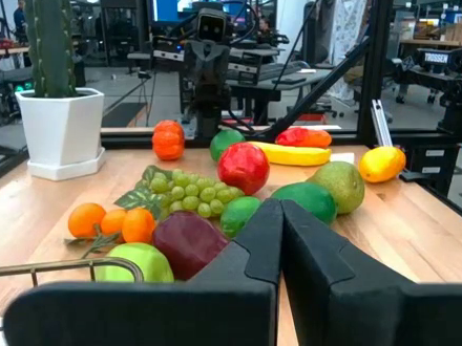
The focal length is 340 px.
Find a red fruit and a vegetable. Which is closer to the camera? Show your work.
Red fruit: pixel (243, 169), depth ≈ 49.9 cm
Vegetable: pixel (297, 136), depth ≈ 68.9 cm
Depths: 49.9 < 68.9
Closer: red fruit
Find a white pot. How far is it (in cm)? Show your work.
Pixel: (61, 120)
Endpoints: (59, 98), (63, 178)
Apparent size = √((63 − 59)² + (178 − 98)²) = 80 px
Physical size ≈ 13.6 cm
Depth = focal length × physical size / apparent size = 340 × 13.6 / 80 = 57.8 cm
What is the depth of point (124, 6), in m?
4.902
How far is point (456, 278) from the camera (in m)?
0.355
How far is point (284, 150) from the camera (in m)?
0.651
